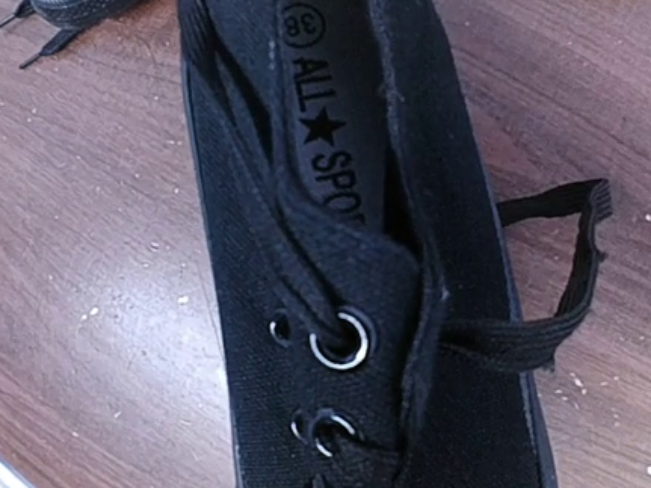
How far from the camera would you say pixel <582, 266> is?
18.3 cm.
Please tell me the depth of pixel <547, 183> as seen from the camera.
18.8 cm.
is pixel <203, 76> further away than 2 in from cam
Yep.
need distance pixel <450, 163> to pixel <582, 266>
11.7 cm.
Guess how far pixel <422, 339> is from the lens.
8.3 cm.
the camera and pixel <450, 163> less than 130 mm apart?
Yep.
